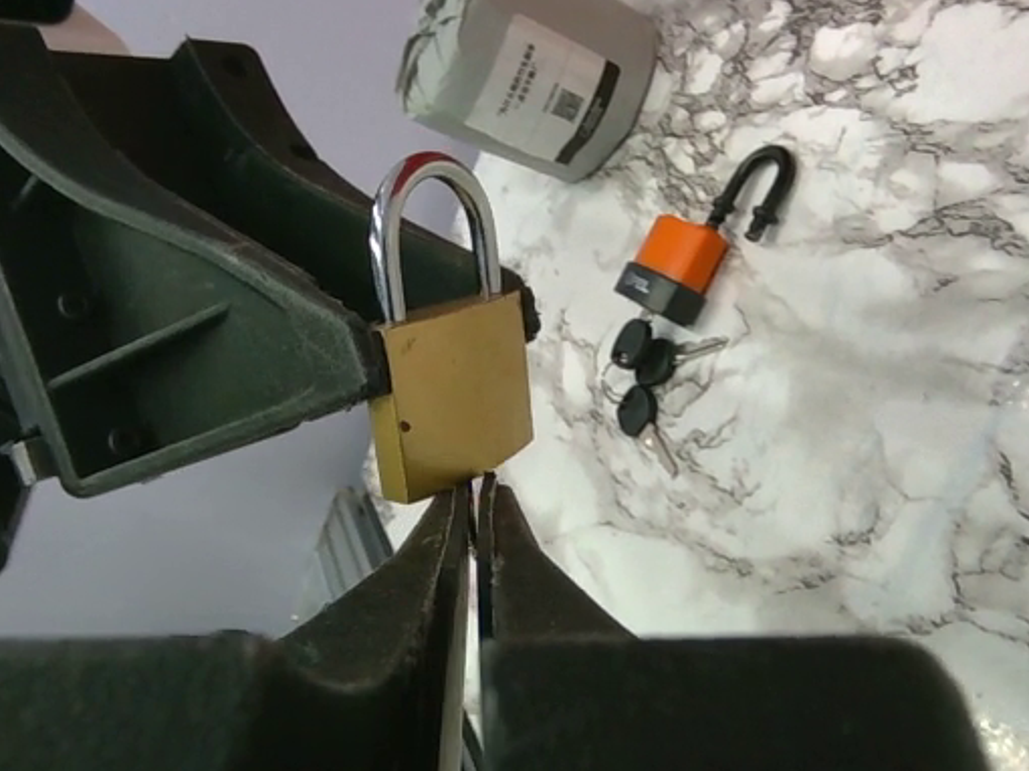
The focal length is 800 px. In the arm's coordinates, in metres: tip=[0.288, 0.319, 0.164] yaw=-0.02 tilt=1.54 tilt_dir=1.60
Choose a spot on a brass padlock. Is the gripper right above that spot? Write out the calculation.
Brass padlock: at (452, 416)
Going straight down, the gripper lands at: (477, 504)
Offset right in the image ≈ 0.012 m, after correcting for the viewing angle (in raw pixels, the point is left of the landing spot)
Offset up in the image ≈ 0.008 m
Image right, in the arm's axes = (cos(yaw), sin(yaw)) = (cos(-0.02), sin(-0.02)) = (1.000, -0.020)
Image up, in the arm's axes = (-sin(yaw), cos(yaw)) = (0.020, 1.000)
Move = offset right × image right + offset up × image up = 0.012 × (1.000, -0.020) + 0.008 × (0.020, 1.000) = (0.012, 0.008) m
New position = tip + move = (0.288, 0.319) + (0.012, 0.008) = (0.300, 0.327) m
Length of the move = √(0.012² + 0.008²) = 0.014 m
Lined up (within 0.02 m)? 0.014 < 0.02, so yes
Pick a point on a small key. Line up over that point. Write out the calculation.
Small key: at (636, 414)
Going straight down, the gripper lands at: (477, 504)
Offset right in the image ≈ -0.107 m, after correcting for the viewing angle (in raw pixels, the point is right of the landing spot)
Offset up in the image ≈ 0.137 m
Image right, in the arm's axes = (cos(yaw), sin(yaw)) = (cos(-0.02), sin(-0.02)) = (1.000, -0.020)
Image up, in the arm's axes = (-sin(yaw), cos(yaw)) = (0.020, 1.000)
Move = offset right × image right + offset up × image up = -0.107 × (1.000, -0.020) + 0.137 × (0.020, 1.000) = (-0.104, 0.139) m
New position = tip + move = (0.288, 0.319) + (-0.104, 0.139) = (0.184, 0.458) m
Length of the move = √((-0.104)² + 0.139²) = 0.174 m
Lined up to begin with (within 0.02 m)? 0.174 ≥ 0.02, so no
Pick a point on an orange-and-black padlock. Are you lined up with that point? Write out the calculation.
Orange-and-black padlock: at (668, 279)
Going straight down, the gripper lands at: (477, 504)
Offset right in the image ≈ -0.055 m, after correcting for the viewing angle (in raw pixels, the point is right of the landing spot)
Offset up in the image ≈ 0.170 m
Image right, in the arm's axes = (cos(yaw), sin(yaw)) = (cos(-0.02), sin(-0.02)) = (1.000, -0.020)
Image up, in the arm's axes = (-sin(yaw), cos(yaw)) = (0.020, 1.000)
Move = offset right × image right + offset up × image up = -0.055 × (1.000, -0.020) + 0.170 × (0.020, 1.000) = (-0.052, 0.171) m
New position = tip + move = (0.288, 0.319) + (-0.052, 0.171) = (0.236, 0.490) m
Length of the move = √((-0.052)² + 0.171²) = 0.179 m
Lined up (within 0.02 m)? 0.179 ≥ 0.02, so no
